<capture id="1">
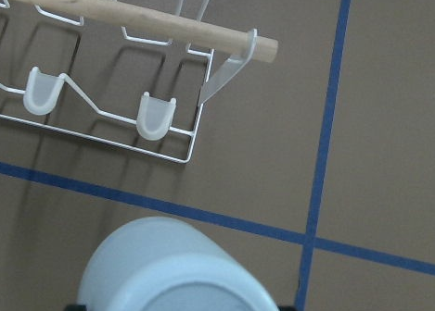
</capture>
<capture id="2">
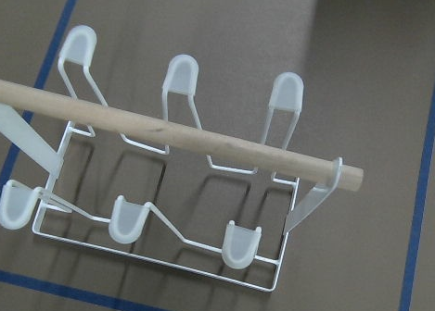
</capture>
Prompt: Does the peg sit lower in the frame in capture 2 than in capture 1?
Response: Yes.

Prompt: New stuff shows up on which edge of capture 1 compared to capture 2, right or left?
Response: Right.

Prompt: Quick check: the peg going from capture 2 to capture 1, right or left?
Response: Left.

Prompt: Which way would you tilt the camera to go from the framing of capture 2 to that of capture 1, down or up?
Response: Down.

